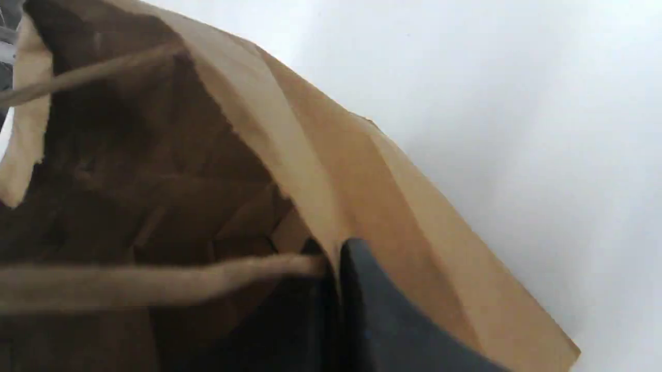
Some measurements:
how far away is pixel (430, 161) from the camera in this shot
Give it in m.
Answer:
0.368m
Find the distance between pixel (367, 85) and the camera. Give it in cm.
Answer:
41.3cm
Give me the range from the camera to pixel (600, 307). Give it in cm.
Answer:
29.0cm
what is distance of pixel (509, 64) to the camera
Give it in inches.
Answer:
13.6in
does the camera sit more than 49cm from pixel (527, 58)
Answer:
no
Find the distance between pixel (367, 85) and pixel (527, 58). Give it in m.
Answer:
0.132m
